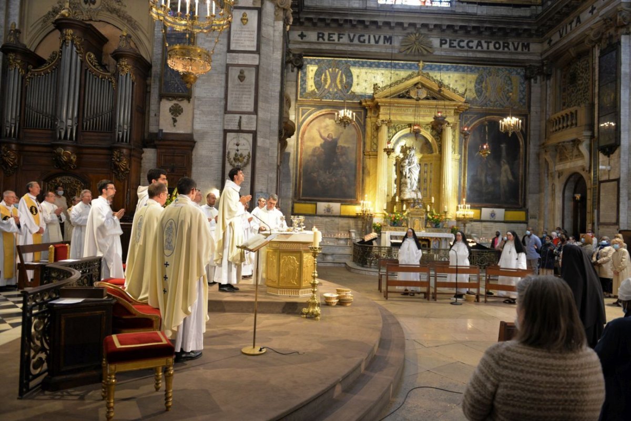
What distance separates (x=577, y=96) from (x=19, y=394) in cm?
1933

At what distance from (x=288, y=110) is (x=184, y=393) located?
14.1 meters

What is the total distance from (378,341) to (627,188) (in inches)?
478

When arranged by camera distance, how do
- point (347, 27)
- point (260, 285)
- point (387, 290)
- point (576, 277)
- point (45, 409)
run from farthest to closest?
point (347, 27) → point (387, 290) → point (260, 285) → point (576, 277) → point (45, 409)

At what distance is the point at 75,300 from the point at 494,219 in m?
17.6

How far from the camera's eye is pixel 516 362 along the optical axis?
1.66 metres

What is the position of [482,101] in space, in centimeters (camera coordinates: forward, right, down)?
(1873, 725, -472)

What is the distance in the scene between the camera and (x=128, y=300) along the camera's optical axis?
4.19 meters

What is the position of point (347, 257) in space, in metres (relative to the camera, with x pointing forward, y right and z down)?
(16.66, 1.23, 1.82)

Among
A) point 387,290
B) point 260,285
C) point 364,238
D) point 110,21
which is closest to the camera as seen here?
point 260,285

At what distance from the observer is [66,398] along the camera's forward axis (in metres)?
3.32

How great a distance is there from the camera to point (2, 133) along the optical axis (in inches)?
416

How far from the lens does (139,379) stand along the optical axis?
3.78 meters

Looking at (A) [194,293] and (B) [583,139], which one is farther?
(B) [583,139]

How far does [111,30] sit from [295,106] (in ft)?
26.1

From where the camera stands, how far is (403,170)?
1781 cm

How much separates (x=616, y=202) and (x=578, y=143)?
2978 mm

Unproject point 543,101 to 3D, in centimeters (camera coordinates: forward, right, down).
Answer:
(1848, 979, -468)

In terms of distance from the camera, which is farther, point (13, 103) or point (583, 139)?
point (583, 139)

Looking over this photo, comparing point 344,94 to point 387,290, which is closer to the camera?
point 387,290

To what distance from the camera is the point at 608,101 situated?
1413cm

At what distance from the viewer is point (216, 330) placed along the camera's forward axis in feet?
17.3

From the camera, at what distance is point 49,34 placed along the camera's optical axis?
12.1m
